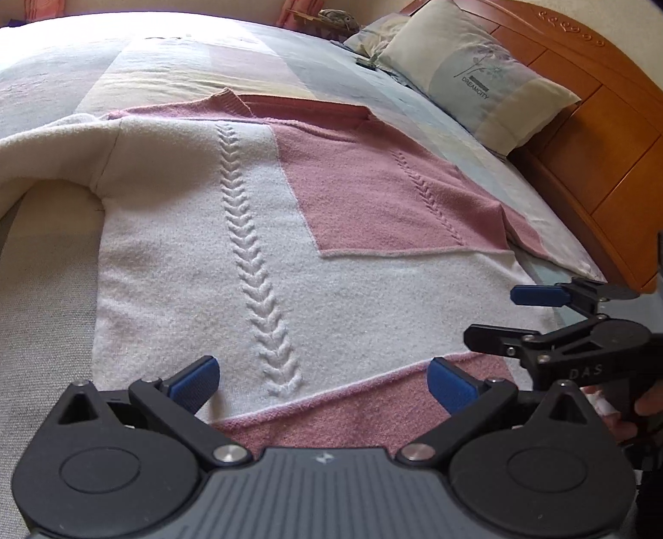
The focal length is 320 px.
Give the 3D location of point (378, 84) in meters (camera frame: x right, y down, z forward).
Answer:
(0.128, -0.503, 0.762)

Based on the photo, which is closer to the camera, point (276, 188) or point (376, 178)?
point (276, 188)

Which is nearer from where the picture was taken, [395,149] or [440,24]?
[395,149]

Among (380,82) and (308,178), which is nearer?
(308,178)

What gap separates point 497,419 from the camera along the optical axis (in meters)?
0.071

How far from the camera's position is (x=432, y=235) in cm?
30.9

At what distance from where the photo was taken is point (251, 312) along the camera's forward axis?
179 millimetres

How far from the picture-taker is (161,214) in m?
0.196

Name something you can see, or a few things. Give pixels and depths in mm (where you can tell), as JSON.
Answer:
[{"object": "pillow", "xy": [478, 71], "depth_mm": 744}, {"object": "wooden headboard", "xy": [607, 144]}]

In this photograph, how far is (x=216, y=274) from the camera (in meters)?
0.184

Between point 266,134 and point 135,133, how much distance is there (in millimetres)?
143

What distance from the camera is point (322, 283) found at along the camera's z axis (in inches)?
8.43

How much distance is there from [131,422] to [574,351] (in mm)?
207

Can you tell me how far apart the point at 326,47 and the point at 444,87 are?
1.710 ft

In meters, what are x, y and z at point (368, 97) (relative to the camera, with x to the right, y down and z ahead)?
(0.079, -0.360, 0.600)

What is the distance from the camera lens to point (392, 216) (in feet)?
1.000

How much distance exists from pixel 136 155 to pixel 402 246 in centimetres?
23.1

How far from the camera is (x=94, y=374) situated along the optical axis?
0.116 metres
